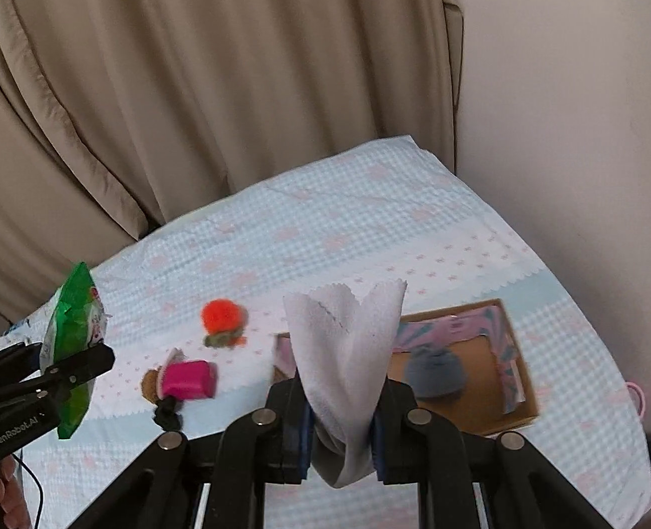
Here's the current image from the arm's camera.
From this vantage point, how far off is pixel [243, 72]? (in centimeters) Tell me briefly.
Measured from the camera, pixel [243, 72] is 67.0 centimeters away.
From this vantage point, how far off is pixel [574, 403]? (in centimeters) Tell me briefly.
Measured from the camera, pixel [574, 403] is 30.8 centimeters away.
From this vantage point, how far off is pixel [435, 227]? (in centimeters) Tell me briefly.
Measured from the camera, pixel [435, 227] is 59.1 centimeters away.
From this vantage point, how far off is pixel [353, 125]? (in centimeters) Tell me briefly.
Measured from the camera, pixel [353, 125] is 84.5 centimeters away.
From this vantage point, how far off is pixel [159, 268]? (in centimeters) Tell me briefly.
Measured from the camera, pixel [159, 268] is 70.7 centimeters away.
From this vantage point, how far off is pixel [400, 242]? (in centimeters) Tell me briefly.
Measured from the camera, pixel [400, 242] is 59.1 centimeters away.
